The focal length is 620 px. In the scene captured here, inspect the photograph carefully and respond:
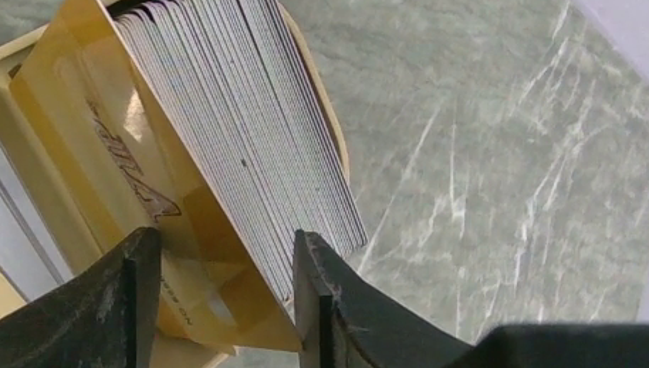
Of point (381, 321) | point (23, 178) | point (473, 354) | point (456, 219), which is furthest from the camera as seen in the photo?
point (456, 219)

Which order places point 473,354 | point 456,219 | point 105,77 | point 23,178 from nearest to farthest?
point 473,354 → point 105,77 → point 23,178 → point 456,219

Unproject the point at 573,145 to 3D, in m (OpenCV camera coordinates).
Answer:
(0.141, -0.022, 0.372)

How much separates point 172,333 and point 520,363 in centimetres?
14.2

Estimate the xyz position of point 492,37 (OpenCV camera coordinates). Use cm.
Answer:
(8.2, -7.3, 31.7)

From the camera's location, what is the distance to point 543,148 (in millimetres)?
353

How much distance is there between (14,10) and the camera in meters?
0.169

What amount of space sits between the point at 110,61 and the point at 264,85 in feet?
0.152

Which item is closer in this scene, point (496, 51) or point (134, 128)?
point (134, 128)

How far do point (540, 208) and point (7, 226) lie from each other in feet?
0.933

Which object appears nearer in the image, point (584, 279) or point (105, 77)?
point (105, 77)

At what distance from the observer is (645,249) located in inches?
17.35

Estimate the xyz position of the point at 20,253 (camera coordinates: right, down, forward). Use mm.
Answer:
(-80, 18, 154)

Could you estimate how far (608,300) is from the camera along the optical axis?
0.412m

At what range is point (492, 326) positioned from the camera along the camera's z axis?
332 mm

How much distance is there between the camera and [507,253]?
0.337 m

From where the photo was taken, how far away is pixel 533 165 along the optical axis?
0.348 meters

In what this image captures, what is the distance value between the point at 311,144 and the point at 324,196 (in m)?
0.016

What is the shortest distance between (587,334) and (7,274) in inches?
5.94

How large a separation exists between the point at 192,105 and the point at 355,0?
13.6 centimetres

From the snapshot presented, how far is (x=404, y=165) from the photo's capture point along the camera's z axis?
0.923 feet

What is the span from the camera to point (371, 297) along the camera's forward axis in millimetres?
100

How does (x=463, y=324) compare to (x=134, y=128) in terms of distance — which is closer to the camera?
(x=134, y=128)
